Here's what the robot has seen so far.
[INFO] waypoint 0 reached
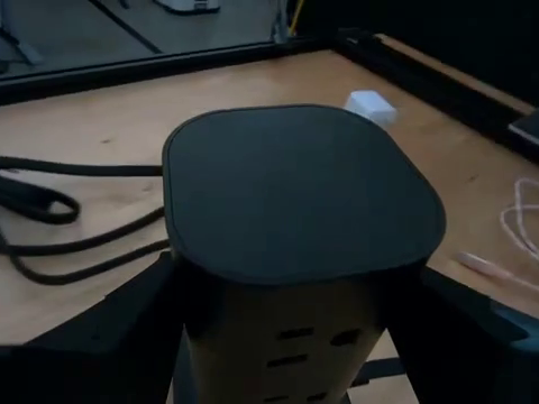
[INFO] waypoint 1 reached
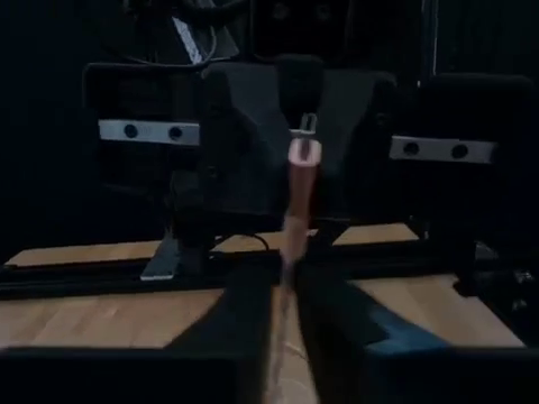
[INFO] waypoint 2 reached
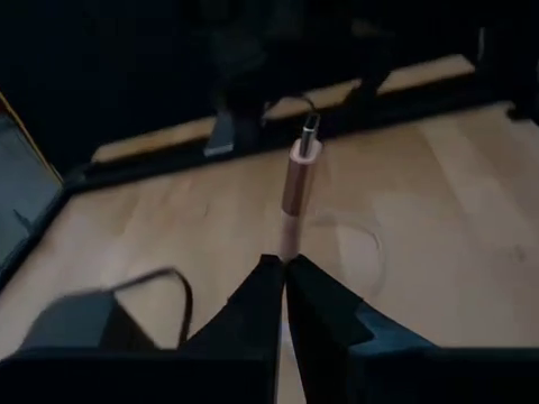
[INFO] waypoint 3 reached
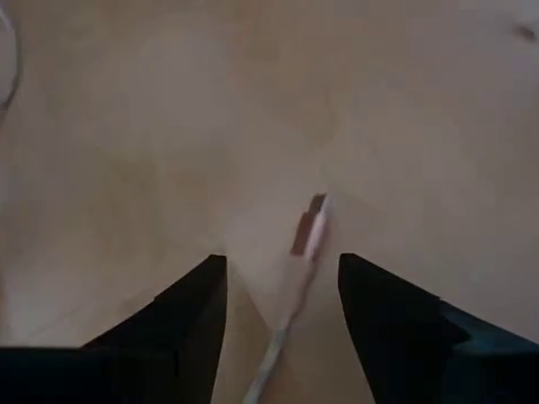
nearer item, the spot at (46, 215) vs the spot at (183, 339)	spot at (183, 339)
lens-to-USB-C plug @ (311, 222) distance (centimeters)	13.5
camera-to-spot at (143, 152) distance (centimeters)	15.7
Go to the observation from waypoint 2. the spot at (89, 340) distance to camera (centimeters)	19.2
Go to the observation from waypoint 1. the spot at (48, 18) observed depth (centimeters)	92.4
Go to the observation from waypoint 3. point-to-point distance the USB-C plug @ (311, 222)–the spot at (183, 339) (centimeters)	8.2
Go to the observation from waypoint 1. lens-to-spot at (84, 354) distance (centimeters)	3.4
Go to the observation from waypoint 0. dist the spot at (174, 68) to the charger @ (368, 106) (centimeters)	23.4
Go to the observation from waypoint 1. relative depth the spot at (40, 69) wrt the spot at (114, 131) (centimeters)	80.8
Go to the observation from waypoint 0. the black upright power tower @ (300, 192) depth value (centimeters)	8.1
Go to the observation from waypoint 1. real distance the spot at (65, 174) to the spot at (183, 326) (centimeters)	82.6
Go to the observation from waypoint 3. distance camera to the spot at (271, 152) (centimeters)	14.8
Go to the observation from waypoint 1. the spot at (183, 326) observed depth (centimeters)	44.1
